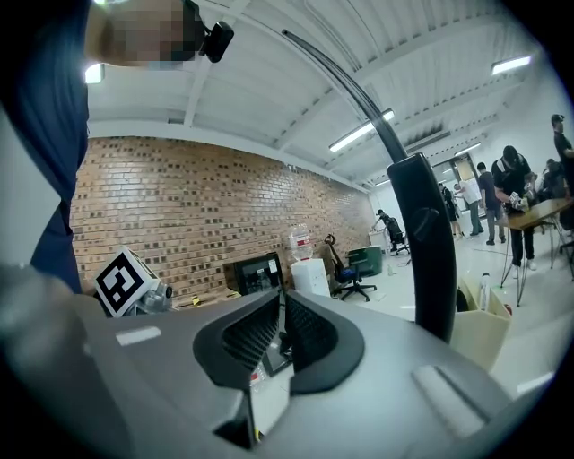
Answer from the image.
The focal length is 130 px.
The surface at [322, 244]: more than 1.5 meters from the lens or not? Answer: Yes.
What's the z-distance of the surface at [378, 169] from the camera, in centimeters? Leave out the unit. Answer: 341.5
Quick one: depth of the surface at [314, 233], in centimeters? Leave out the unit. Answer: 211.1
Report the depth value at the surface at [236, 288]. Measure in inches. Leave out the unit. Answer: 35.5
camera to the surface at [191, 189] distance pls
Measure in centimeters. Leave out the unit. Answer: 105.1
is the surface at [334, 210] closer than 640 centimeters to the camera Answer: Yes.
